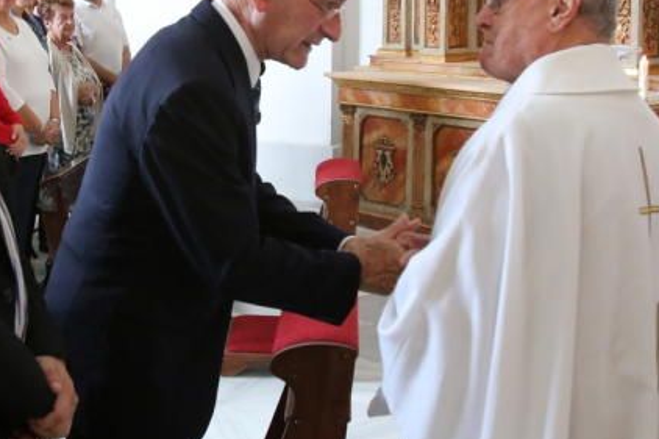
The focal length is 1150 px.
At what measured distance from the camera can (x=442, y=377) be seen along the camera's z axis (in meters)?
2.13

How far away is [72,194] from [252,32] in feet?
5.28

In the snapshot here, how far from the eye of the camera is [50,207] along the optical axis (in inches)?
146

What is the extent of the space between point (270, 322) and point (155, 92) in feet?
6.96

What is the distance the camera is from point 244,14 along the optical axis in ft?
7.33

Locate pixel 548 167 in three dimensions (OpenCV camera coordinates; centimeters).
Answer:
(38, -9, 208)

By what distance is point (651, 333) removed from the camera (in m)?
2.15

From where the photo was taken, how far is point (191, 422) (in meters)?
2.22

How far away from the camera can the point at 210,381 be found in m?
2.25

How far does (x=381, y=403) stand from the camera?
2.32 m

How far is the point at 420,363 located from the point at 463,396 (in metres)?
0.09

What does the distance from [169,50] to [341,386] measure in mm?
713

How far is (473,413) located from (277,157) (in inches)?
239

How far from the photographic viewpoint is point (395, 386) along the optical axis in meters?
2.20

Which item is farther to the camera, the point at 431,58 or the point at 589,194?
the point at 431,58

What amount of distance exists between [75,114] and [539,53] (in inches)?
159

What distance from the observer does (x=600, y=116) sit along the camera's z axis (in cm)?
211

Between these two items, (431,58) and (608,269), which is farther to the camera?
(431,58)

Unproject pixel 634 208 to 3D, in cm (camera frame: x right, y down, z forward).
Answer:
(53, -2, 210)

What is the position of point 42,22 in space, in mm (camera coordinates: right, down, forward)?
(-1588, -1090, 6186)
